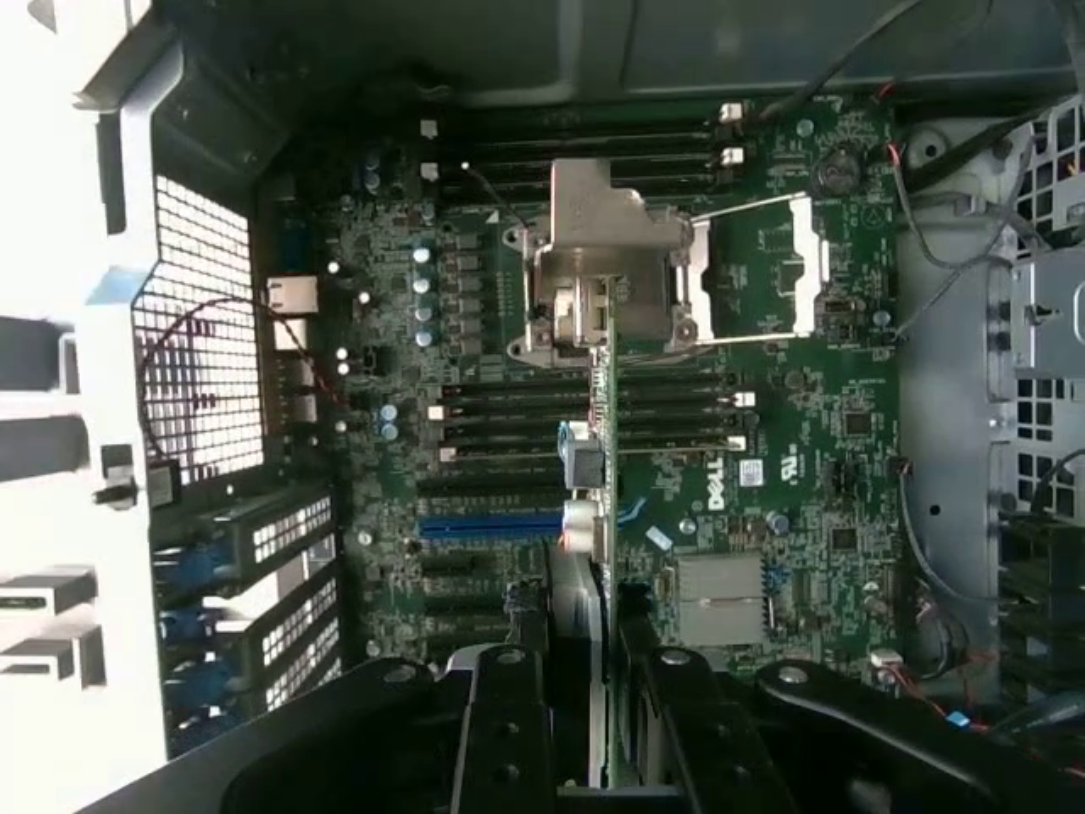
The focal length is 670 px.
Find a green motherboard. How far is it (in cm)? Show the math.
Location: (758, 538)
Edges: (344, 399), (895, 382)
Size in the image = √((895 - 344)² + (399 - 382)²) = 551 px
Real size ≈ 27.3 cm
Depth = focal length × real size / size in the image = 670 × 27.3 / 551 = 33.2 cm
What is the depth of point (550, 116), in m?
0.328
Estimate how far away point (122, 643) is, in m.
0.195
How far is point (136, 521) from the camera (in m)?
0.194
